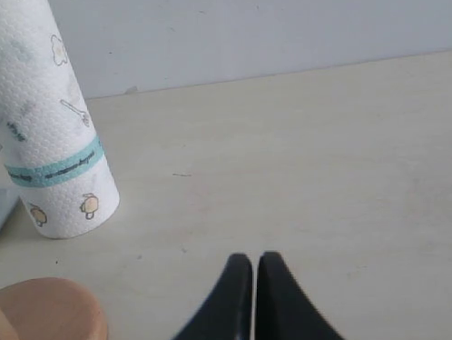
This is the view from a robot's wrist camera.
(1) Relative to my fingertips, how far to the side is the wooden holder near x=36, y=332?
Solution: Left by 0.149 metres.
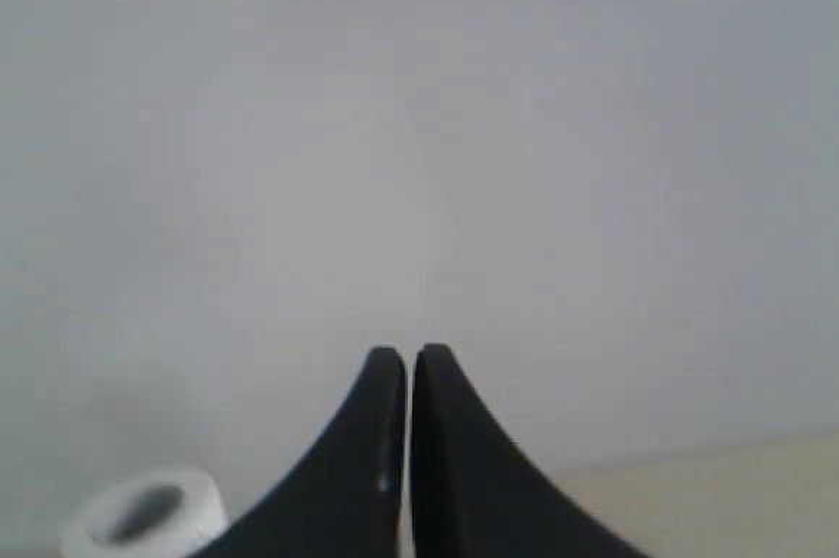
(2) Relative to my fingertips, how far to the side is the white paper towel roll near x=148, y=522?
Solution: Left by 0.155 metres.
